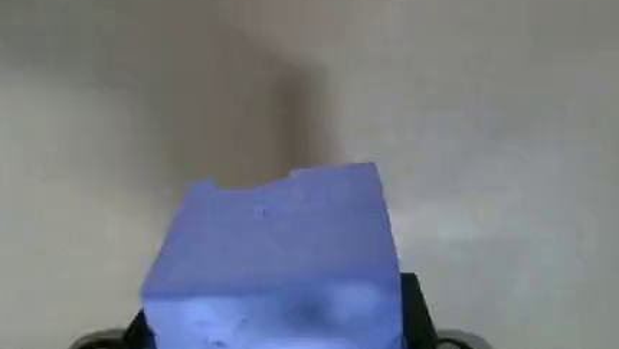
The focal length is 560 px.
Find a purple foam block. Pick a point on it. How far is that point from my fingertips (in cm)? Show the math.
Where the fingertips would meet: at (293, 291), depth ≈ 15.6 cm
Purple foam block: at (272, 302), depth ≈ 12.0 cm
Ahead = object depth - fingertip depth = 12.0 - 15.6 = -3.6 cm
Right of the fingertips ≈ -0.3 cm
Down from the fingertips ≈ -1.0 cm
Straight-line distance = sqrt(ahead^2 + right^2 + down^2) = sqrt((-3.6)^2 + (-0.3)^2 + (-1.0)^2) = 3.7 cm
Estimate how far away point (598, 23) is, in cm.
21.4
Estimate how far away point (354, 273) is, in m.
0.122
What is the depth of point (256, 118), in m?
0.209
